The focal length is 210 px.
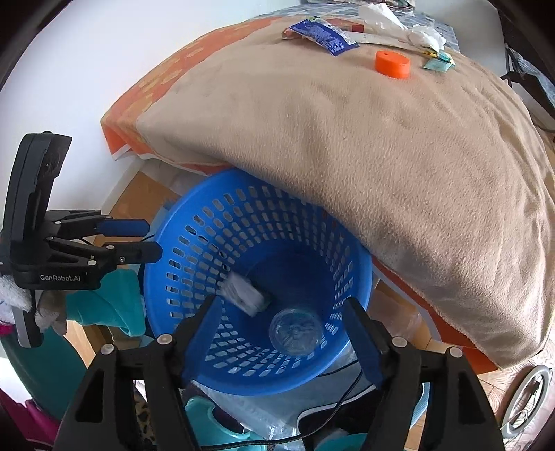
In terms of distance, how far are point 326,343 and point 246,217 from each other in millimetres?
227

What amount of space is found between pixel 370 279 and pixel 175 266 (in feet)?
0.804

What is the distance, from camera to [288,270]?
16.81 inches

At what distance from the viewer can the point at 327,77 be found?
19.0 centimetres

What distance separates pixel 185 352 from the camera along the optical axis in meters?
0.068

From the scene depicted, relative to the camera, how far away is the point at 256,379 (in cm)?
17.6

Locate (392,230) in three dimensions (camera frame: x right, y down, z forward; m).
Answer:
(0.079, -0.007, 0.136)

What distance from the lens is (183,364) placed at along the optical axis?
0.063m

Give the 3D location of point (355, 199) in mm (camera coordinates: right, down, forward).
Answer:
(54, -30, 143)

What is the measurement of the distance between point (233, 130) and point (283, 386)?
245 mm

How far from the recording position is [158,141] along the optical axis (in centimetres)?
27.1

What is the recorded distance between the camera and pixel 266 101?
195 mm

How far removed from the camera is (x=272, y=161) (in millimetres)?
172

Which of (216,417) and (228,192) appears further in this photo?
(216,417)

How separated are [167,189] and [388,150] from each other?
71.0 centimetres

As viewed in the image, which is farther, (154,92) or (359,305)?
(154,92)

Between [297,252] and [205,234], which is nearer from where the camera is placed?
[205,234]

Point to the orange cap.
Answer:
[392, 64]
